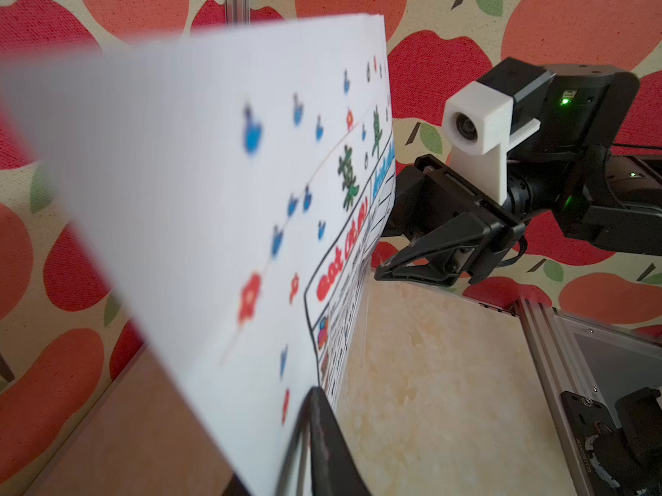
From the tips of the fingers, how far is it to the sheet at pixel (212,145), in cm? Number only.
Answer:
8.4
